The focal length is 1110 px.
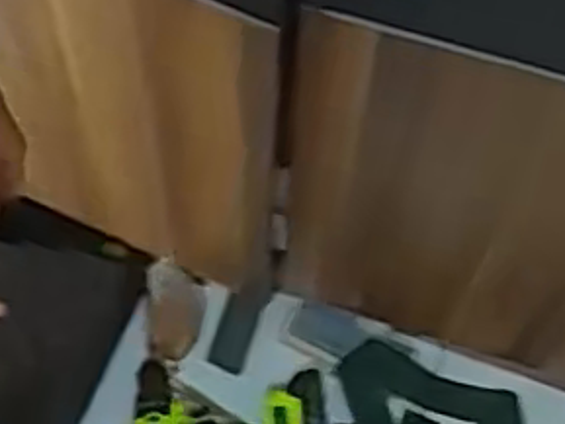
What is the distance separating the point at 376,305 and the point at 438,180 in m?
0.291

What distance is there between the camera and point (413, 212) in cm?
108.7

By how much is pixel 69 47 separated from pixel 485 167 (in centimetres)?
38.1

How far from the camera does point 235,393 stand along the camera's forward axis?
4.539 ft

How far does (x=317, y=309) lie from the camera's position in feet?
4.579

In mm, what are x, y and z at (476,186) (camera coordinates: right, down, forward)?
(177, -22, 1022)

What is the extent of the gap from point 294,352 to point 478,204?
16.98 inches

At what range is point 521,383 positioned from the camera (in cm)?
138.9

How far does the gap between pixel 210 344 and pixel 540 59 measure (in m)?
0.751

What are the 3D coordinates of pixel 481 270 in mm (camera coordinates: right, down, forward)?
(202, 60, 1128)

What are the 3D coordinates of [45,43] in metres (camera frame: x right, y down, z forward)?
(-0.208, -0.147, 0.983)

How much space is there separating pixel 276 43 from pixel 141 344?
577 millimetres

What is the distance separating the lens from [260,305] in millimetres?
1398

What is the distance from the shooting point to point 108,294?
1.359 m

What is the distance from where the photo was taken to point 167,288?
136.4 cm

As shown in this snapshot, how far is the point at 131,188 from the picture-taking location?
1163mm

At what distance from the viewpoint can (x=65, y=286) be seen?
135.4 cm
